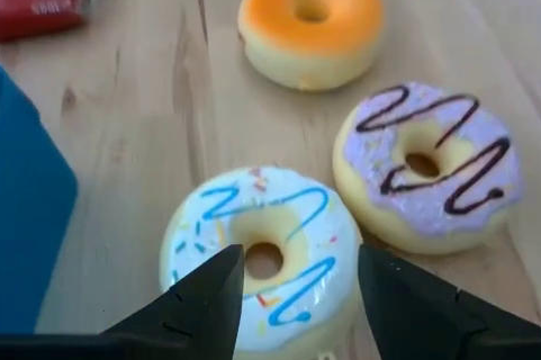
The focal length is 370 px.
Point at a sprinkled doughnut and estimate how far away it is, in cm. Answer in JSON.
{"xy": [435, 135], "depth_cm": 16.3}
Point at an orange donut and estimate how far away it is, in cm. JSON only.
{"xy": [309, 27], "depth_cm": 19.0}
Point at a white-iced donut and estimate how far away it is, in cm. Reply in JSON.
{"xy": [260, 205], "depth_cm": 14.9}
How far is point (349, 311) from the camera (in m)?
0.14
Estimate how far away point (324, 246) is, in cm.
14.0
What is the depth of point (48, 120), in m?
0.20
